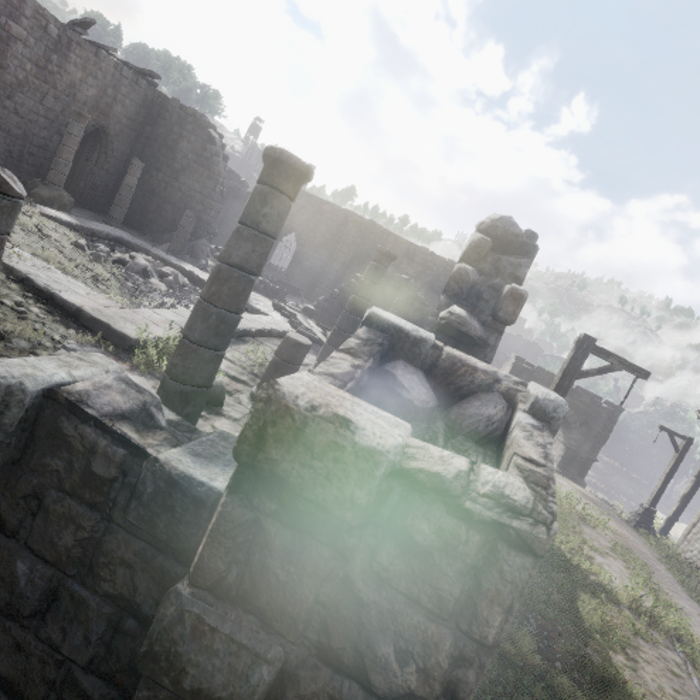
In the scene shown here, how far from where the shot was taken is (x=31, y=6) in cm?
1759

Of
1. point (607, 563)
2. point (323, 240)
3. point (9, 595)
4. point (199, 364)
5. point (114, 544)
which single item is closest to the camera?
point (114, 544)

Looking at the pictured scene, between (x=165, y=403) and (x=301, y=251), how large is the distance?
2841 centimetres

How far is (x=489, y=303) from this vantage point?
4598 millimetres

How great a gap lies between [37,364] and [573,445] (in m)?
31.0

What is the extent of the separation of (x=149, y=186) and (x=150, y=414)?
25.3 m

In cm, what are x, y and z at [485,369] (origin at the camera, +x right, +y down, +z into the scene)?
(93, 13, 300)

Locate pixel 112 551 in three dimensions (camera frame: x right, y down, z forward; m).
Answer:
(-1.30, 1.11, 2.67)

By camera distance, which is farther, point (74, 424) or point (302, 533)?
point (74, 424)

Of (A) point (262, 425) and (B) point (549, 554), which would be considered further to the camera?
(B) point (549, 554)

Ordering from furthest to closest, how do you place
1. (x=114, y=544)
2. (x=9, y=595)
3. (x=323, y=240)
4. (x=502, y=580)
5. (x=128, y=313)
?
(x=323, y=240) > (x=128, y=313) > (x=9, y=595) > (x=114, y=544) > (x=502, y=580)

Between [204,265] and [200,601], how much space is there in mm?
21259

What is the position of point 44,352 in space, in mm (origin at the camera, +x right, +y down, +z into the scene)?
(-4502, 20, 7203)

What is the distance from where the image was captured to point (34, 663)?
2815mm

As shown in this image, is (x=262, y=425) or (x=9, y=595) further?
(x=9, y=595)

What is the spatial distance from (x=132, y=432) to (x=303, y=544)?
1282 mm

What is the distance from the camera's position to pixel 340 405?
6.85 ft

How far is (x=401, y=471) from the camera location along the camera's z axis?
1.93 metres

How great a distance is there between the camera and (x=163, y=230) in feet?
80.8

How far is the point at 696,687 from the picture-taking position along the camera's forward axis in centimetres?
731

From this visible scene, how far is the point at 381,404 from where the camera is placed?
2.68 metres

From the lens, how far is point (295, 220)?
32.9m

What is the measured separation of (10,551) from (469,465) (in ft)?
8.81
